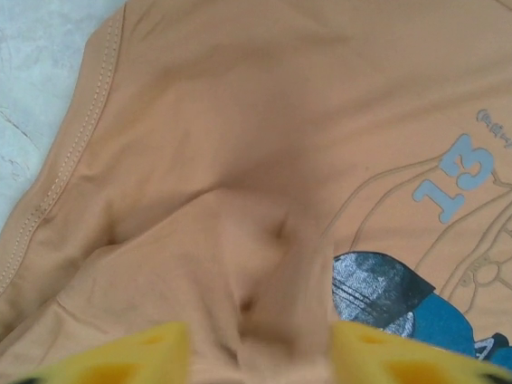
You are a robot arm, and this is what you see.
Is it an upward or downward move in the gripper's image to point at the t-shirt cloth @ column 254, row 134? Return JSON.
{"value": "up"}

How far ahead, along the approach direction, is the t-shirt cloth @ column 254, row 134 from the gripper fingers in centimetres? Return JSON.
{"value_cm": 10.5}

